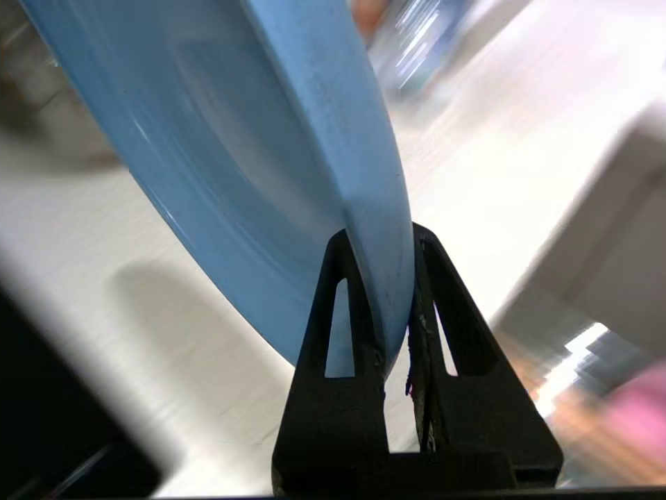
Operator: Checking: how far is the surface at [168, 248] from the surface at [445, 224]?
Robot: roughly 0.237 m
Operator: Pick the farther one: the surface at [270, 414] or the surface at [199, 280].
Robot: the surface at [199, 280]
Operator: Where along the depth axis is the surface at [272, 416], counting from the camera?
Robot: roughly 0.299 m
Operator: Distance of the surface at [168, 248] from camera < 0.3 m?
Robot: no
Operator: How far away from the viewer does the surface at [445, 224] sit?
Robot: roughly 0.370 m
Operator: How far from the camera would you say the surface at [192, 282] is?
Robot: roughly 0.372 m
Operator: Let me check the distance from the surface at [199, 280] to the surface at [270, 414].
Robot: roughly 0.129 m
